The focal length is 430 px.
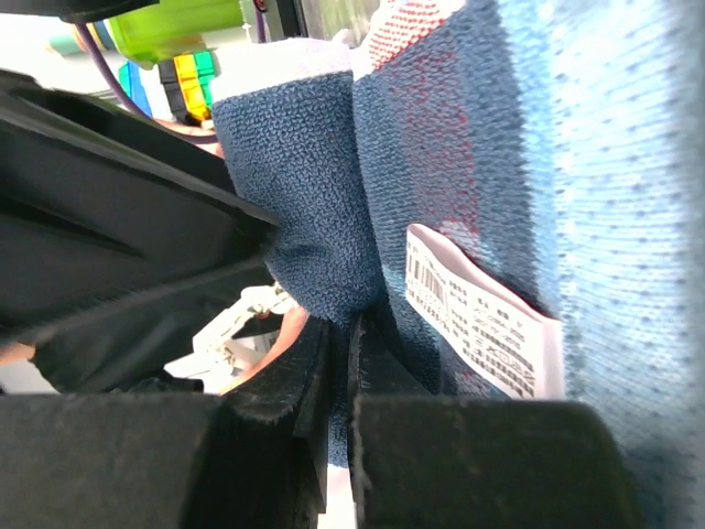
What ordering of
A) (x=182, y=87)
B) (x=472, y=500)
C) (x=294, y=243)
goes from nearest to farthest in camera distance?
(x=472, y=500) → (x=294, y=243) → (x=182, y=87)

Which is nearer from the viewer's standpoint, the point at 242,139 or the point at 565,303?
the point at 565,303

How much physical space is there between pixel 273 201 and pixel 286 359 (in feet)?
0.151

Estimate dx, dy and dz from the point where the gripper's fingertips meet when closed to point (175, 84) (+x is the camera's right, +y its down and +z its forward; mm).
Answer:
(-880, -866, 1897)

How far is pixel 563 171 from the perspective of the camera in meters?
0.055

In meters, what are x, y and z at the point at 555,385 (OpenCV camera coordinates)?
(0.029, 0.018, 0.064)

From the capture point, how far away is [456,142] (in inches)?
2.96

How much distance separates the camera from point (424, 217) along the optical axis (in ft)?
0.308

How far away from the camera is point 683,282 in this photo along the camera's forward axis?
0.145 feet

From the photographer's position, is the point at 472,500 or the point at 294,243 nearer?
the point at 472,500

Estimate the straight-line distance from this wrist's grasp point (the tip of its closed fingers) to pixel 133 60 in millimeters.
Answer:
1110

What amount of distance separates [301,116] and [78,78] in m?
2.957

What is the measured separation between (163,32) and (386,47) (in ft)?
3.351

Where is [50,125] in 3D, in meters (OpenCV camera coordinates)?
(-0.069, -0.030, 0.095)

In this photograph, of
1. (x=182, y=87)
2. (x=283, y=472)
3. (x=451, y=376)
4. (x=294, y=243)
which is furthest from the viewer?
(x=182, y=87)

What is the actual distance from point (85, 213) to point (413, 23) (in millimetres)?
88

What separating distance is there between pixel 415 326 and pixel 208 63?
2.257m

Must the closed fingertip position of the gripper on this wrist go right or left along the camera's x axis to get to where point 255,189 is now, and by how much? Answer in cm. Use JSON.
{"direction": "left", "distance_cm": 2.4}

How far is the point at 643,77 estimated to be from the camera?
4.3 centimetres

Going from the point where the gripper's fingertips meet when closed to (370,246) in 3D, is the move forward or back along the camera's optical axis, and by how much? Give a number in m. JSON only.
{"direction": "back", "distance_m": 0.024}

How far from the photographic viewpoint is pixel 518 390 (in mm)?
72

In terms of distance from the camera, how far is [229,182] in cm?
15.8

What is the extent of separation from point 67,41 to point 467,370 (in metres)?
3.040

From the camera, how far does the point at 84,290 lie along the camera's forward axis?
0.111 m

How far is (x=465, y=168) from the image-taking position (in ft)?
0.246

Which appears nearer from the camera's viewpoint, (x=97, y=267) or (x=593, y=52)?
(x=593, y=52)

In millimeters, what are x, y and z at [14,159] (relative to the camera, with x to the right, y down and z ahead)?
(-81, -24, 100)
